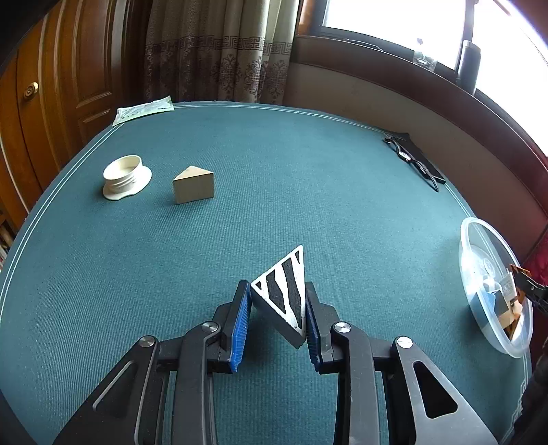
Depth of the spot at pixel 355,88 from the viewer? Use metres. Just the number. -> 0.493
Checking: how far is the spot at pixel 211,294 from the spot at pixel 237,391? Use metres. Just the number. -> 0.068
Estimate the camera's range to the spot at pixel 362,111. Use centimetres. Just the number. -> 52.8
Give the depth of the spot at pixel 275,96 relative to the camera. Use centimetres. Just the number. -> 62.1
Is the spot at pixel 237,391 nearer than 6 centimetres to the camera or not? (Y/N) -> N.
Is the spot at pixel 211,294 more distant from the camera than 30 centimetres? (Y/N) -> N.
